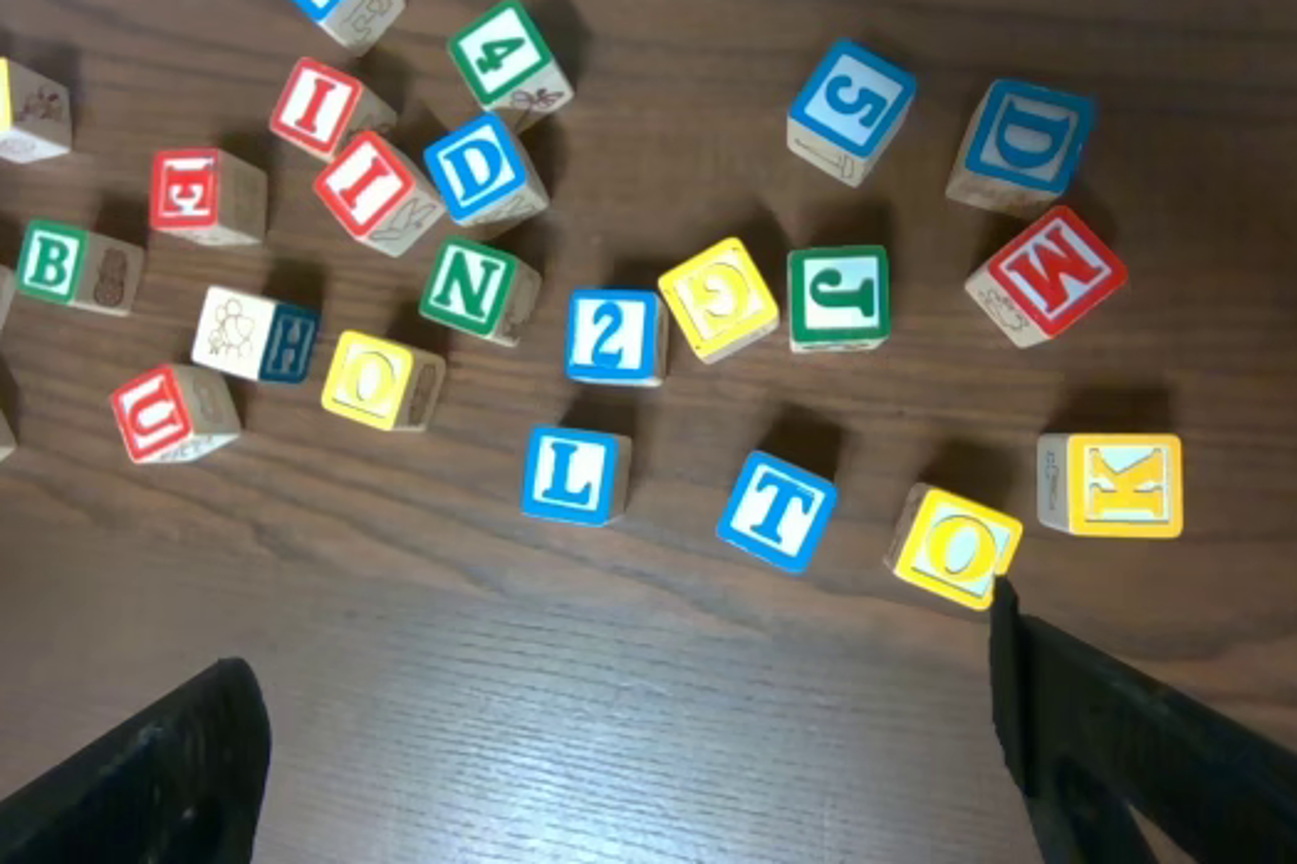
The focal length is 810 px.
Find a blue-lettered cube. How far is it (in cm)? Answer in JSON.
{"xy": [780, 503], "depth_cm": 25.5}
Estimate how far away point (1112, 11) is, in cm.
26.6
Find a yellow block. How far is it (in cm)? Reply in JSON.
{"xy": [716, 290], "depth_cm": 26.2}
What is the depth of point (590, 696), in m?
0.30
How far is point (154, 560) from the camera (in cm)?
33.8
